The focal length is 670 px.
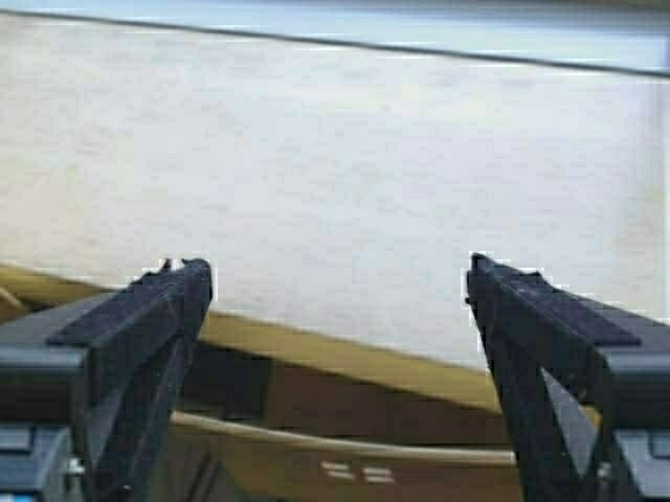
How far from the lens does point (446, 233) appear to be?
30.33 inches

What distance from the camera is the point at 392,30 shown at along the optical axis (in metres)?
1.016

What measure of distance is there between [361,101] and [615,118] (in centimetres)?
33.0

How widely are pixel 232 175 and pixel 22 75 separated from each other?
0.397 metres

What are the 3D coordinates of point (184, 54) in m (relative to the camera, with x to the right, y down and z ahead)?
(-0.264, -0.263, 1.002)

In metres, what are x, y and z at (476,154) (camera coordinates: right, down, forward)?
(0.140, -0.097, 0.844)

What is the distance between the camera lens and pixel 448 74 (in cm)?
94.4

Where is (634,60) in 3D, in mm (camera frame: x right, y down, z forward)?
(379, -241, 948)

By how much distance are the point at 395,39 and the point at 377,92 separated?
0.125 meters

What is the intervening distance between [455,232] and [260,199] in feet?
0.777

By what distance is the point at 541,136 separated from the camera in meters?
0.857

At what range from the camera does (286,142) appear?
867 millimetres

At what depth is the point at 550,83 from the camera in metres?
0.925

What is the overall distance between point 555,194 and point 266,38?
498mm

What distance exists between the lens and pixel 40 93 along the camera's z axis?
3.144 ft

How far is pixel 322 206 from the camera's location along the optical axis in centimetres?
80.5

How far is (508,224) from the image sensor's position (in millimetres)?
776

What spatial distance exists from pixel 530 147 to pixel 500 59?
0.184m
